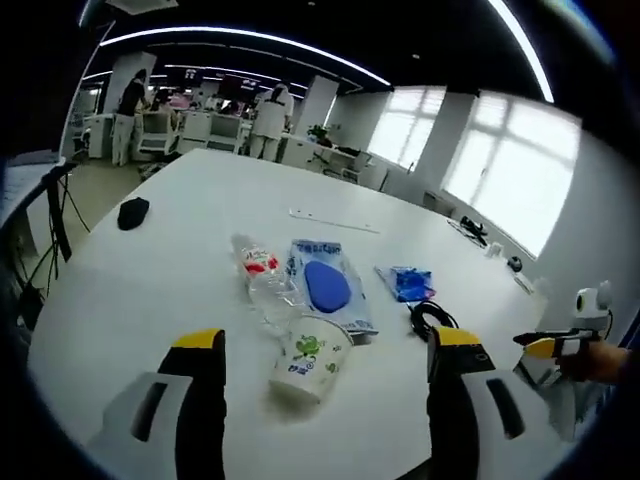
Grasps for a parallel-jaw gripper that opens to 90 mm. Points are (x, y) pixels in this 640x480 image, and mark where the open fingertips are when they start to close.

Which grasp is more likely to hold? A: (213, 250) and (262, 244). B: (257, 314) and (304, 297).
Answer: B

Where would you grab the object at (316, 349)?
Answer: [[252, 316], [308, 298]]

